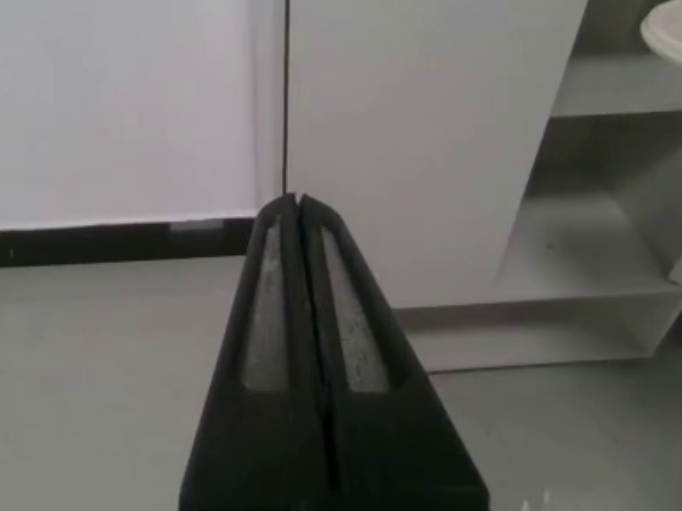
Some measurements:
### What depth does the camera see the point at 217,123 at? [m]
0.703m

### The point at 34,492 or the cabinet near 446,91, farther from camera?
the point at 34,492

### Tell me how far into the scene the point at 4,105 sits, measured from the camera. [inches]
24.8in

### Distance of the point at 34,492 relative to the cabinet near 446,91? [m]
0.556m

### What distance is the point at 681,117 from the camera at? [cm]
65.6cm

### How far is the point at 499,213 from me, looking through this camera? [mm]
573mm

